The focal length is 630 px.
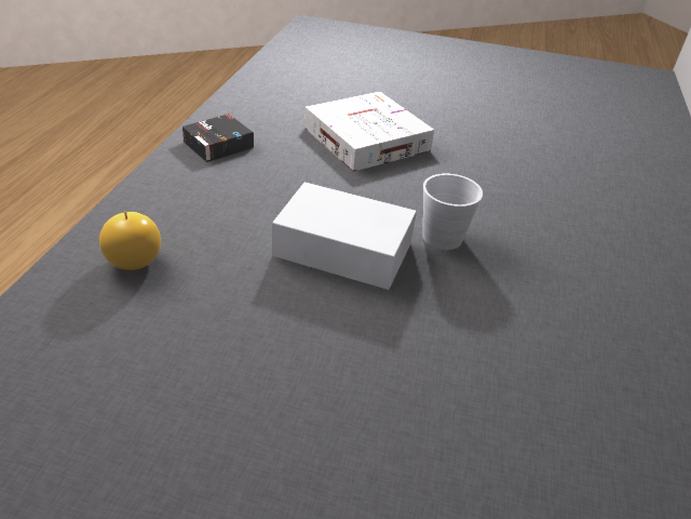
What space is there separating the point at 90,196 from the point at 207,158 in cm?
152.5

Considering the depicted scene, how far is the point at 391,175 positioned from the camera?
95.3cm

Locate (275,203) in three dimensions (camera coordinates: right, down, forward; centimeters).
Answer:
(-9.8, -7.8, 87.3)

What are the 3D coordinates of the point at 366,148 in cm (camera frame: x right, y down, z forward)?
(3.1, -16.6, 94.0)

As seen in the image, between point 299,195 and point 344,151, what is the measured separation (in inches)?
7.35

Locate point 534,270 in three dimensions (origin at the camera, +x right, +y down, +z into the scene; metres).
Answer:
(0.238, 0.014, 0.799)

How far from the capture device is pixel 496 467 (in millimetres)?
573

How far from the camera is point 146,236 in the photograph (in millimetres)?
711

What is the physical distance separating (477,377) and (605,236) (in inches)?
13.49

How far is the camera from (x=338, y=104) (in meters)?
1.04

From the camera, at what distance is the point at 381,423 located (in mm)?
600

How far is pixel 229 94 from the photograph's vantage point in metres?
1.13

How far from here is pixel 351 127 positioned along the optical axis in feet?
3.22

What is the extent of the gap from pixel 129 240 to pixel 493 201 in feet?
1.68

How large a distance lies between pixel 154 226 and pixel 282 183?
0.24m

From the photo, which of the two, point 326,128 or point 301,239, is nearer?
point 301,239

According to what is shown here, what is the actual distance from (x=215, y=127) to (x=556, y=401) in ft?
2.10

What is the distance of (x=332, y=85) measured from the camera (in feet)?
3.91

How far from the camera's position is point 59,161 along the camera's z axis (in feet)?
8.02

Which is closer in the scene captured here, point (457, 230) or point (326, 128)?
point (457, 230)
